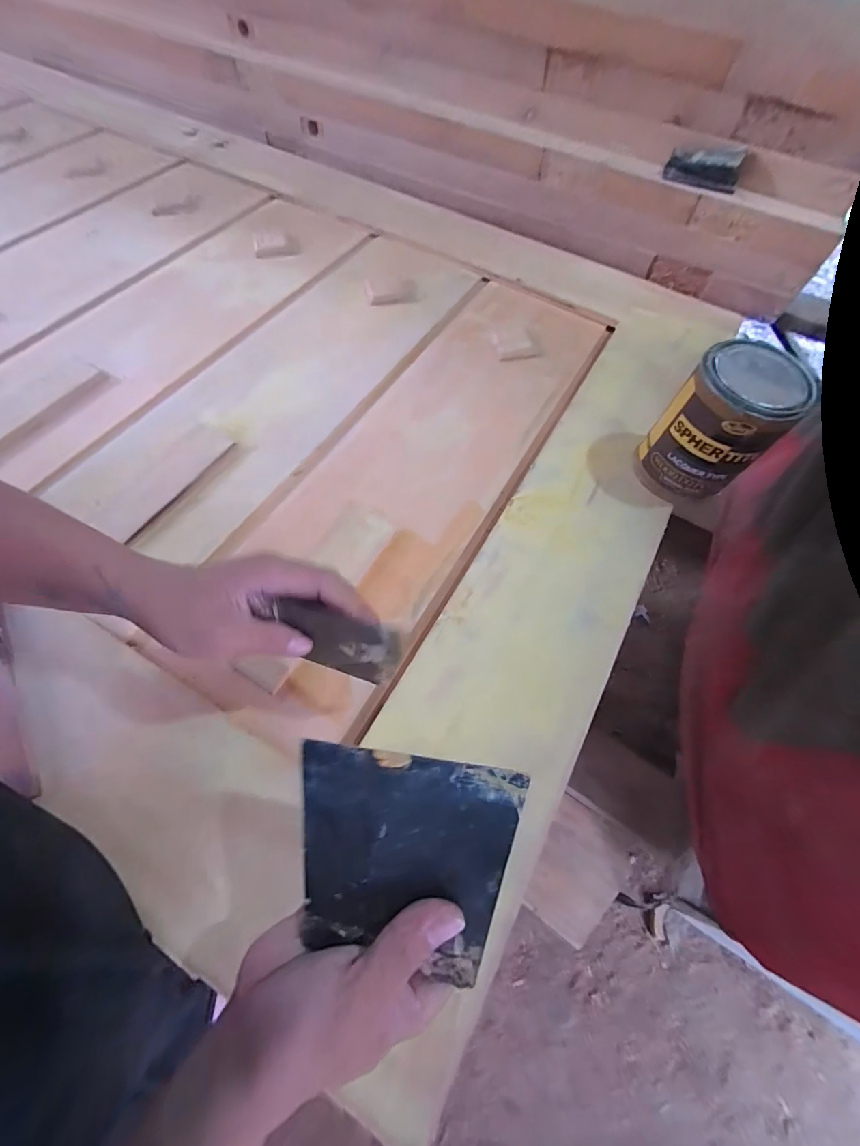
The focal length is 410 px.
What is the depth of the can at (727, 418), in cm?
44.0
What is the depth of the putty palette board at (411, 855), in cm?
20.5
